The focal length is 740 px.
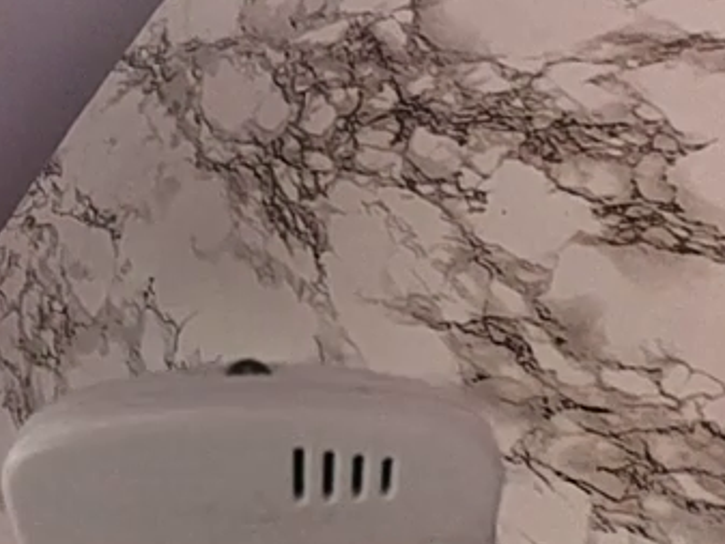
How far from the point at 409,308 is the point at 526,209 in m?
0.069

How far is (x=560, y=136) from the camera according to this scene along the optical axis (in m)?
0.331

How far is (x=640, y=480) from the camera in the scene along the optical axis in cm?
24.9

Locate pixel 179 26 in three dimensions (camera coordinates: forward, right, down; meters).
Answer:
(0.585, -0.150, -0.206)

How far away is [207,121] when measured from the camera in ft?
1.628

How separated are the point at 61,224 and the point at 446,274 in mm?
356

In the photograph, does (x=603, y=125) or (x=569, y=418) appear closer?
(x=569, y=418)

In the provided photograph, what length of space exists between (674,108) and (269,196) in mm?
229

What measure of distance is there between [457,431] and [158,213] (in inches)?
17.45

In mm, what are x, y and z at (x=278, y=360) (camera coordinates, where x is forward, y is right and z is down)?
(370, -42, 44)

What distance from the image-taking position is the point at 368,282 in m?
0.358

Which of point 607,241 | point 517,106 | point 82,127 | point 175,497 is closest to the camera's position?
point 175,497

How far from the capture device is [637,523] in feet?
0.796

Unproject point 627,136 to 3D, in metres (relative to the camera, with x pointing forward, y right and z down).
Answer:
(0.310, 0.118, -0.058)

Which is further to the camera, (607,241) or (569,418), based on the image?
(607,241)

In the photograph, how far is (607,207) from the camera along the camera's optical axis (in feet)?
0.992

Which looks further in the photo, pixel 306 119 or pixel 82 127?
pixel 82 127

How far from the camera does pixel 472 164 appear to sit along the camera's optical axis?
354mm

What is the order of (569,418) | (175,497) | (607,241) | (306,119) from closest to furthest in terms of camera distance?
1. (175,497)
2. (569,418)
3. (607,241)
4. (306,119)

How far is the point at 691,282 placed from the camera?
26.9 centimetres

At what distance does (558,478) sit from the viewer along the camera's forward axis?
0.875 feet

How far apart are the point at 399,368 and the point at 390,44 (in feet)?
0.660
